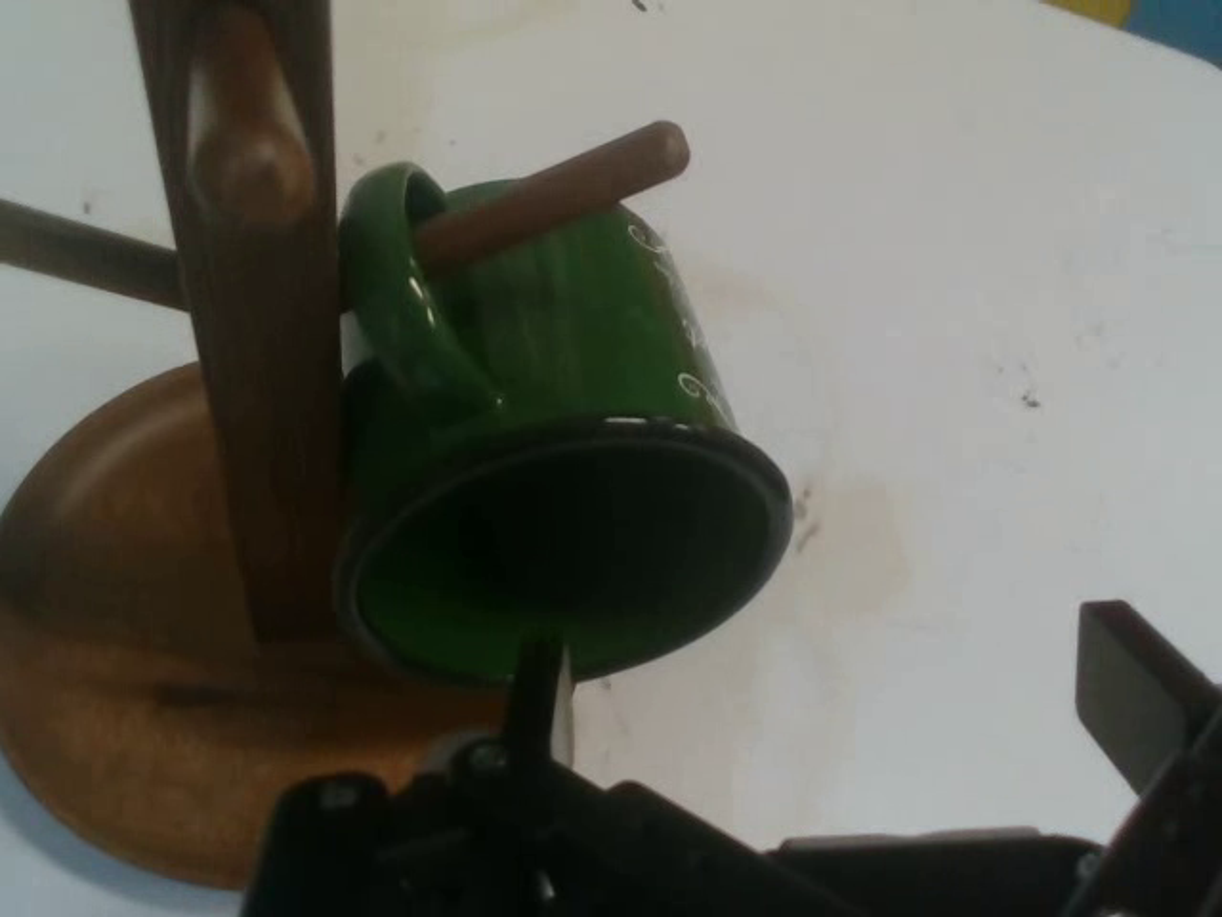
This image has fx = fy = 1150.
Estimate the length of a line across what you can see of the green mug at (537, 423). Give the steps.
True size ≈ 7.3 cm
Edge pixels: (346, 422), (733, 426)
Size in the image = √((733 - 346)² + (426 - 422)²) = 387 px
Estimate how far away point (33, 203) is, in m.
0.368
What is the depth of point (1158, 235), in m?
0.448
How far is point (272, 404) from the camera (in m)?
0.211
